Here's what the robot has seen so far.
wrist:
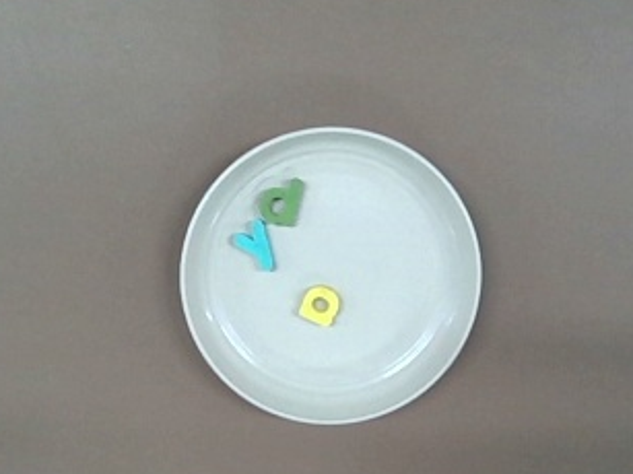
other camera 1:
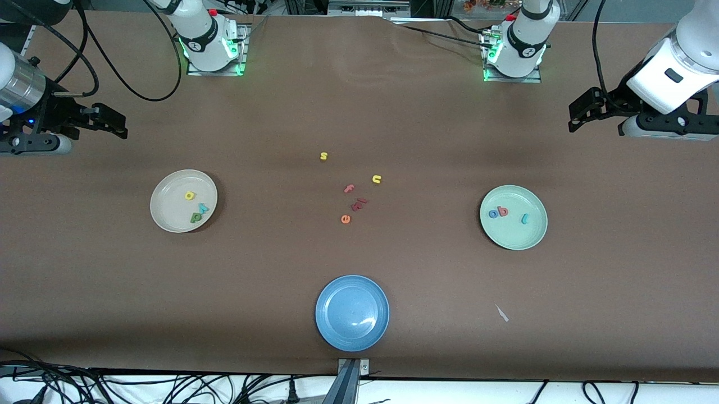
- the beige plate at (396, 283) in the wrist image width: 0.20 m.
